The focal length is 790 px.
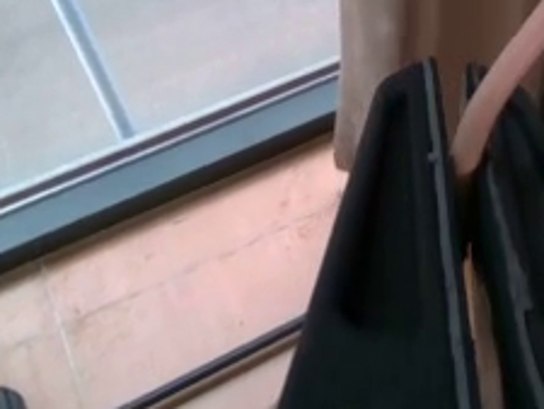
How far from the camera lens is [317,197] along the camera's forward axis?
55.63 inches

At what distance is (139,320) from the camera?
133.4 centimetres

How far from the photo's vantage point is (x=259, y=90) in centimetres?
148.8

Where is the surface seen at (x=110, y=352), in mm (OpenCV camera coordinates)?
(-245, 225, 1310)

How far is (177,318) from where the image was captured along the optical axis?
1.33 m

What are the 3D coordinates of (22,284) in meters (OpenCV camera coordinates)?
(-0.403, 0.127, 1.398)

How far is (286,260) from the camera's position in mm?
1355

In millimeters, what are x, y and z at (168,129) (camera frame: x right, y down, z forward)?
(-184, -139, 1470)

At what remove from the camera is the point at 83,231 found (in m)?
1.43

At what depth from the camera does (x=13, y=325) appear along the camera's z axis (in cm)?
136.1

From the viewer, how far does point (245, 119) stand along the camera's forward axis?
57.80 inches

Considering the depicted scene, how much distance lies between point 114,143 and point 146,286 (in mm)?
274

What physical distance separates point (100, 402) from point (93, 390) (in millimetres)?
23

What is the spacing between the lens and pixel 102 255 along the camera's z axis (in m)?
1.41

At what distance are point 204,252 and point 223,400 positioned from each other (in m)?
0.26

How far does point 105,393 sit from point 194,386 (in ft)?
0.44
